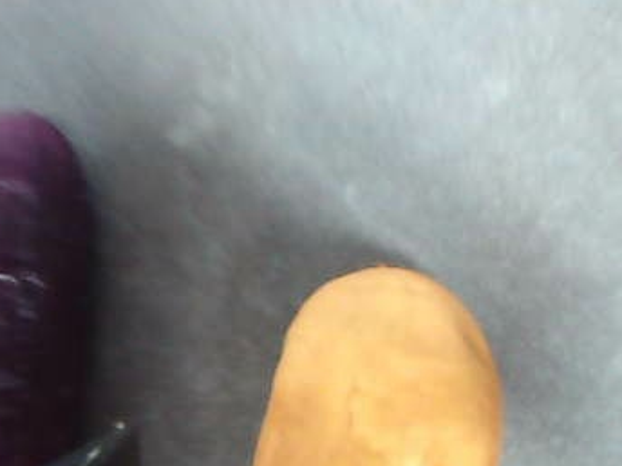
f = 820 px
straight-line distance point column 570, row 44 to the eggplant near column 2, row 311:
18 cm
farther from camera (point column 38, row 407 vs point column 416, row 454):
point column 38, row 407
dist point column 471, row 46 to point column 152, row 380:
14 cm
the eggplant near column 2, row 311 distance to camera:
23 cm
